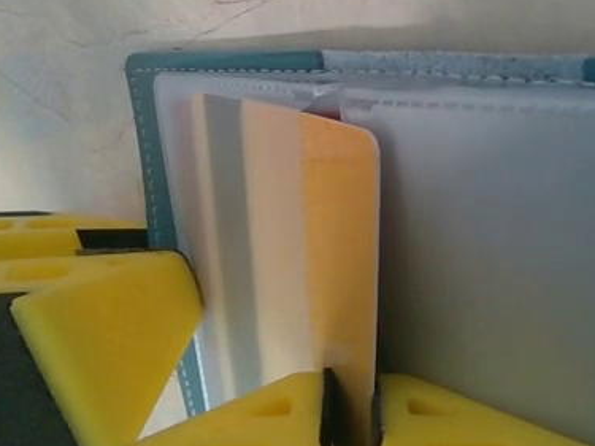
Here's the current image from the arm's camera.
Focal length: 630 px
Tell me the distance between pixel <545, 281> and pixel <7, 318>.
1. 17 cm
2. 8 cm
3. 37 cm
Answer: 2. 8 cm
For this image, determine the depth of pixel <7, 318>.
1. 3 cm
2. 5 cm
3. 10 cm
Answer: 3. 10 cm
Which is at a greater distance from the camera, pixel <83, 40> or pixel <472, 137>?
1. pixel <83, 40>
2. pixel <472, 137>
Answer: 1. pixel <83, 40>
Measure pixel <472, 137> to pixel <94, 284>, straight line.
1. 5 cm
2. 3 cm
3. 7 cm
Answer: 3. 7 cm
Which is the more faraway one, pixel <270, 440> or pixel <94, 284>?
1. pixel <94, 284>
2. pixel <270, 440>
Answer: 1. pixel <94, 284>
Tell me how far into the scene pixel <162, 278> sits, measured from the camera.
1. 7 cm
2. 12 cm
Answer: 2. 12 cm
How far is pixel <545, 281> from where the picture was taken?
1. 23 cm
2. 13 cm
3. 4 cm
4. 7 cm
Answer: 4. 7 cm
